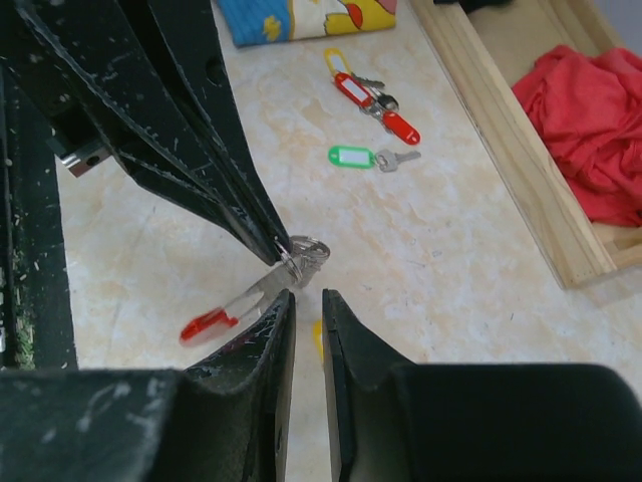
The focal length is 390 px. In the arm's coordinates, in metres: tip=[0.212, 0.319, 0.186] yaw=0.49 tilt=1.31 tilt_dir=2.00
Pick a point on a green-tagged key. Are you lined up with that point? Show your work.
Green-tagged key: pixel (353, 156)
Where the gripper would land if it went straight down: (261, 363)
Error right in the image: about 0.078 m
Error up in the image: about 0.202 m
Image right, in the arm's axes = (cos(yaw), sin(yaw)) = (cos(0.49), sin(0.49)) = (0.882, 0.471)
Image up, in the arm's axes = (-sin(yaw), cos(yaw)) = (-0.471, 0.882)
Move = error right * image right + error up * image up = 0.078 * (0.882, 0.471) + 0.202 * (-0.471, 0.882) = (-0.026, 0.215) m
Target = tip + move = (0.212, 0.319) + (-0.026, 0.215) = (0.186, 0.534) m
Distance to move = sqrt((-0.026)^2 + 0.215^2) = 0.217 m
Lined up (within 0.02 m)? 0.217 >= 0.02, so no
